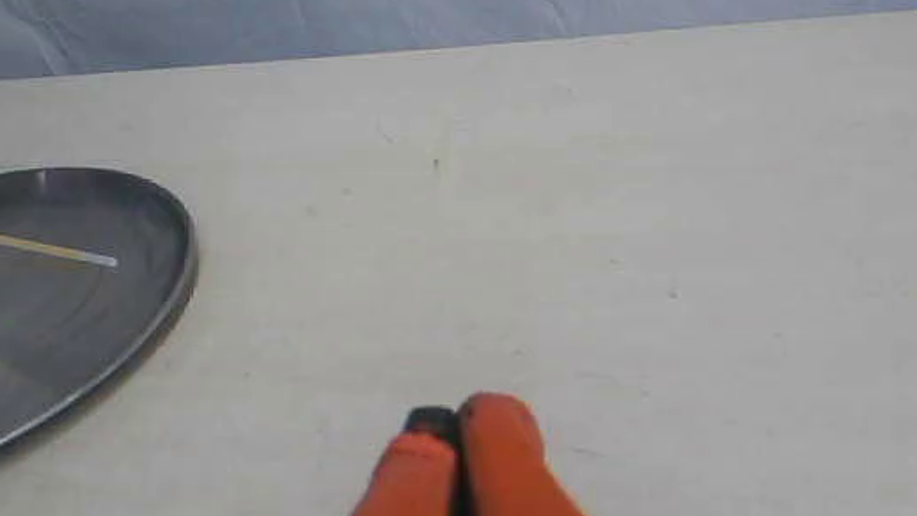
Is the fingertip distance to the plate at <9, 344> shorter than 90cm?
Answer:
yes
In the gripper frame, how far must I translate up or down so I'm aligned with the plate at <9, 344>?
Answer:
down by 12.8cm
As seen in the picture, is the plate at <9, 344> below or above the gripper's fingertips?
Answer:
above
